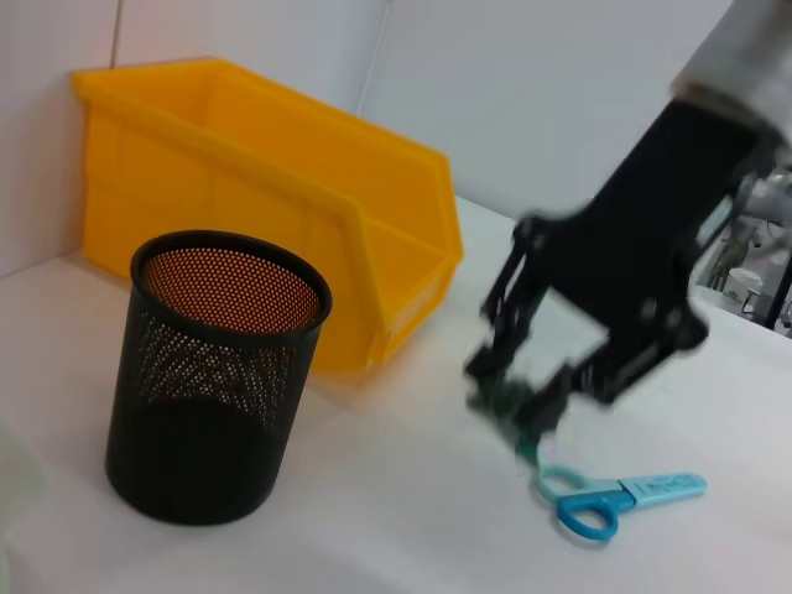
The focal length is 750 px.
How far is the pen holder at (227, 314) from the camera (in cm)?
33.1
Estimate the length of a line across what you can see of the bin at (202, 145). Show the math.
Real size ≈ 24.1 cm
Opposite edges: (87, 136), (446, 291)
Size in the image = √((446 − 87)² + (291 − 136)²) = 391 px
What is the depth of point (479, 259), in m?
0.684
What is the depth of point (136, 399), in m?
0.307
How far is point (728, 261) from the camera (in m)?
2.241
